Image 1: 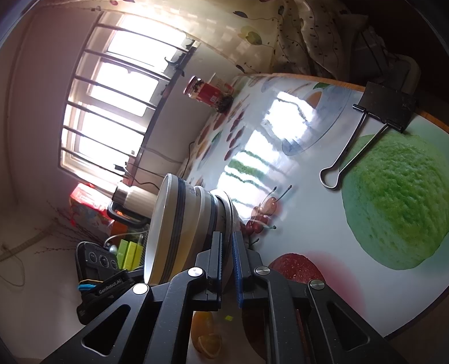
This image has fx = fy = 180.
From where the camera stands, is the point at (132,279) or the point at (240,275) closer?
The point at (240,275)
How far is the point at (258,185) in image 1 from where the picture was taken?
Roughly 190 mm
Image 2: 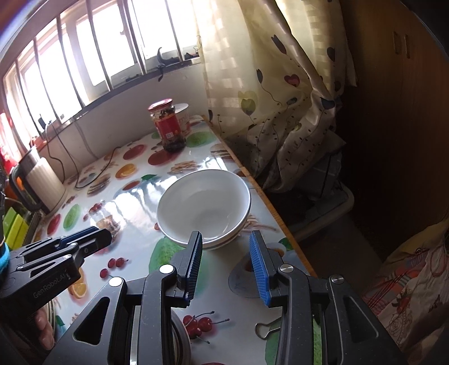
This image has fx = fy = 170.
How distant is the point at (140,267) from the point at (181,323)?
Roughly 126 mm
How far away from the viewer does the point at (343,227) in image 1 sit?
Roughly 85 mm
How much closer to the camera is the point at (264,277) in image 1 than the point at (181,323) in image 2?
60 mm
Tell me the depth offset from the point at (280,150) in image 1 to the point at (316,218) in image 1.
Roughly -74 mm
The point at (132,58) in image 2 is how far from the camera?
Roughly 469 mm
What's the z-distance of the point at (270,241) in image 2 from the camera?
Roughly 216 mm
